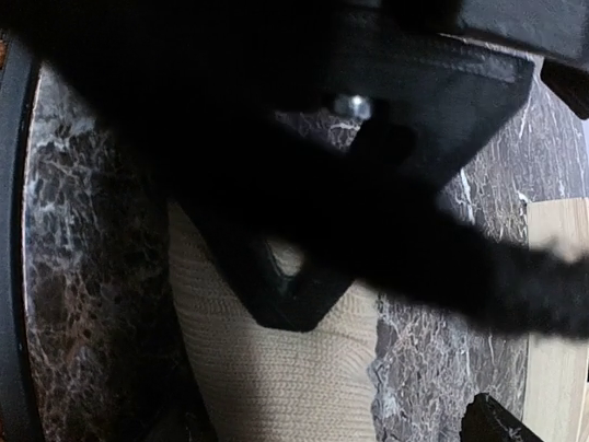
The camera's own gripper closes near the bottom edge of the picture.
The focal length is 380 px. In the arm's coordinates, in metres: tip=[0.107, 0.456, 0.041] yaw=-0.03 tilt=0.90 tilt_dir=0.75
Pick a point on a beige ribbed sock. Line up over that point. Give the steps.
Beige ribbed sock: at (288, 395)
Going straight down, the gripper lands at: (321, 433)
Gap right in the image ≈ -0.012 m
Gap up in the image ≈ 0.015 m
Image right, in the arm's axes = (cos(yaw), sin(yaw)) = (cos(-0.03), sin(-0.03)) = (1.000, -0.030)
Image up, in the arm's axes = (-sin(yaw), cos(yaw)) = (0.030, 1.000)
Move = gap right · image right + gap up · image up = -0.012 · (1.000, -0.030) + 0.015 · (0.030, 1.000) = (-0.012, 0.015) m
Target = tip + move = (0.107, 0.456) + (-0.012, 0.015) = (0.095, 0.471) m
Distance to move = √((-0.012)² + 0.015²) = 0.019 m
Lined up to begin with (within 0.02 m)? 0.019 < 0.02, so yes
